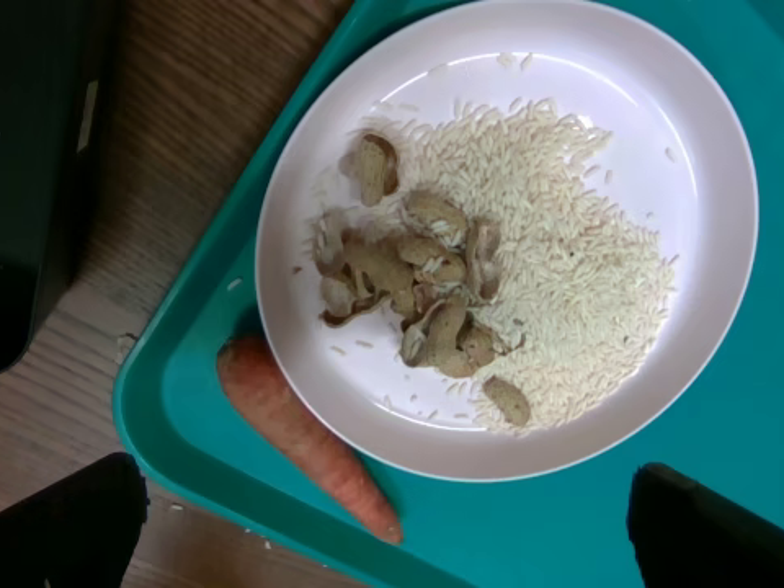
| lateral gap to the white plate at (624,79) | 8.4 cm right |
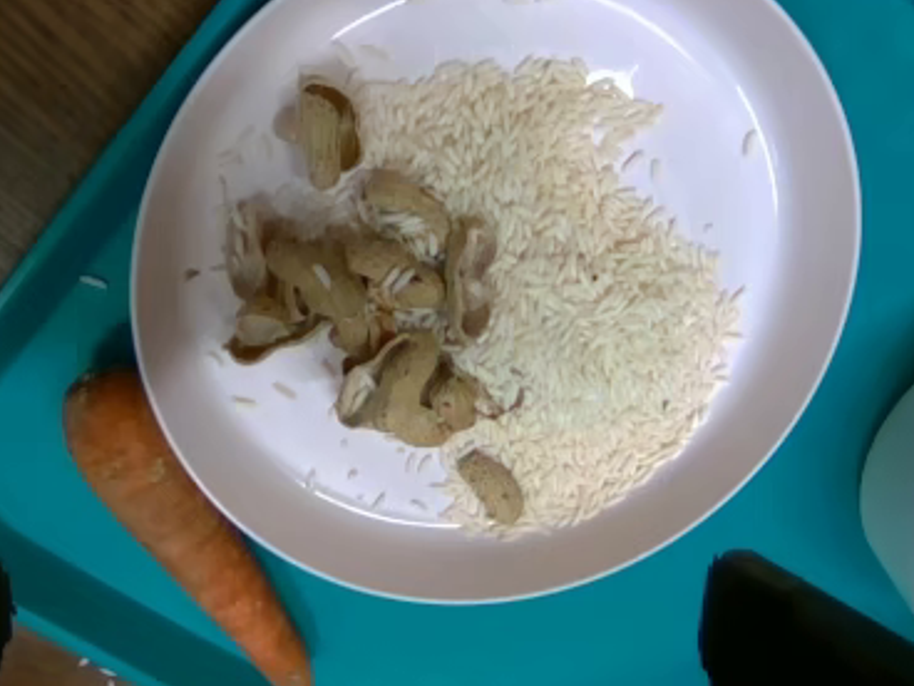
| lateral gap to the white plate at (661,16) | 7.4 cm right |
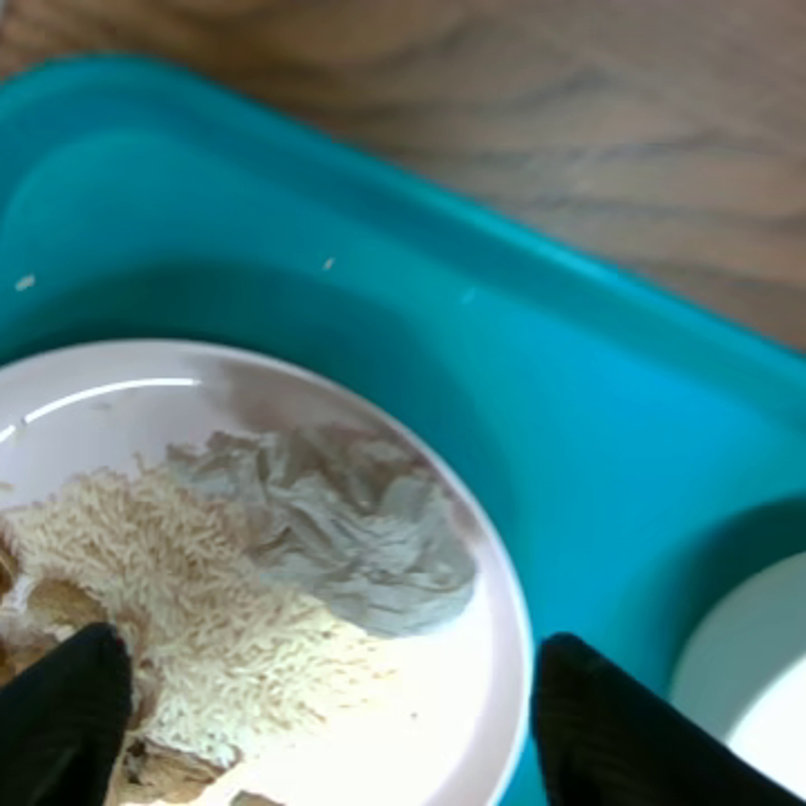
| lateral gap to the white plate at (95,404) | 6.1 cm left |
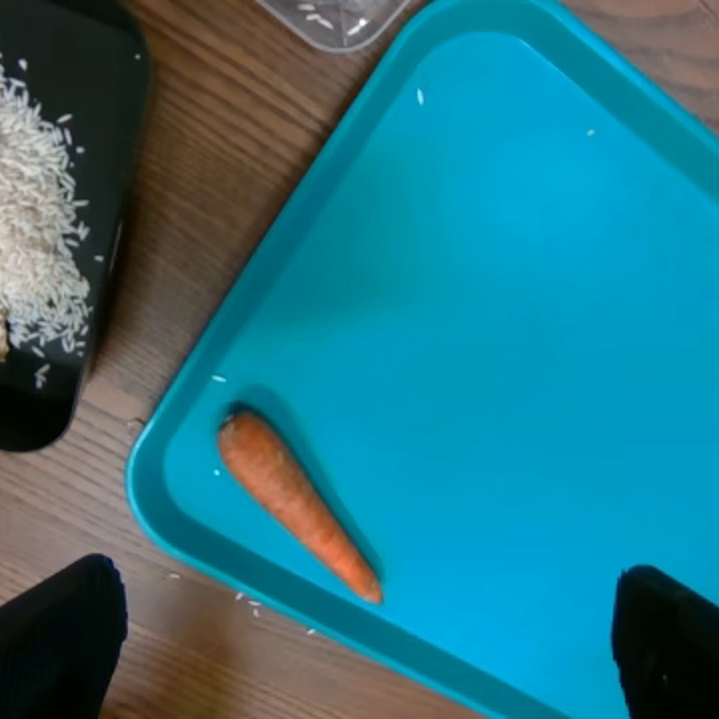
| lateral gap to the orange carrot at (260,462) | 5.0 cm left |
